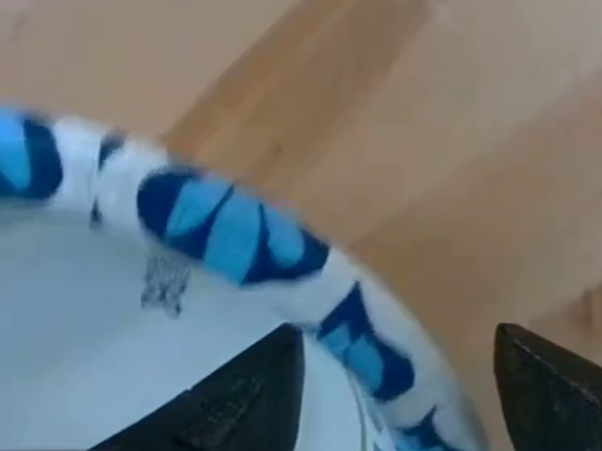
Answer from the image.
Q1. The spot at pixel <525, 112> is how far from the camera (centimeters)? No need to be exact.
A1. About 11 cm.

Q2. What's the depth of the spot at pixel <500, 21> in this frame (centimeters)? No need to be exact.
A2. About 10 cm.

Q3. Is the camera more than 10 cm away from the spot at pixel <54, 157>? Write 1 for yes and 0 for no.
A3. 0

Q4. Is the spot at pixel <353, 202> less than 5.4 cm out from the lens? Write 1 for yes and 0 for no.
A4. 0

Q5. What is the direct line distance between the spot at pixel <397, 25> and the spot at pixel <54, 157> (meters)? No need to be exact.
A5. About 0.07 m.

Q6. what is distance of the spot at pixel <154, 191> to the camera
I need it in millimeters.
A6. About 68 mm.

